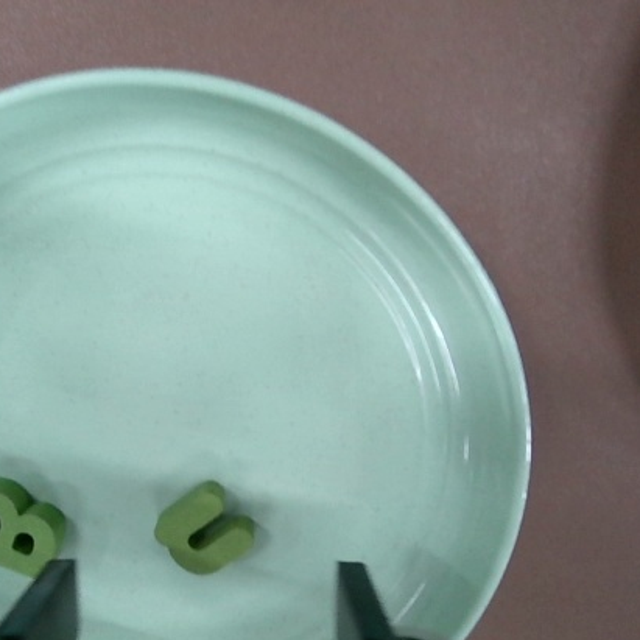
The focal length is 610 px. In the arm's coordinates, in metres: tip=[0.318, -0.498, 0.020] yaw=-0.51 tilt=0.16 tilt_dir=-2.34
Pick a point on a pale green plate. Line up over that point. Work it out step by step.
Pale green plate: pixel (119, 288)
Going straight down, the gripper lands at: (210, 576)
Gap right in the image ≈ -0.024 m
Gap up in the image ≈ 0.085 m
Image right, in the arm's axes = (cos(yaw), sin(yaw)) = (cos(-0.51), sin(-0.51)) = (0.873, -0.488)
Image up, in the arm's axes = (-sin(yaw), cos(yaw)) = (0.488, 0.873)
Move = gap right × image right + gap up × image up = -0.024 × (0.873, -0.488) + 0.085 × (0.488, 0.873) = (0.021, 0.086) m
New position = tip + move = (0.318, -0.498) + (0.021, 0.086) = (0.339, -0.412) m
Length of the move = √(0.021² + 0.086²) = 0.089 m
Lined up already (within 0.02 m)? 0.089 ≥ 0.02, so no
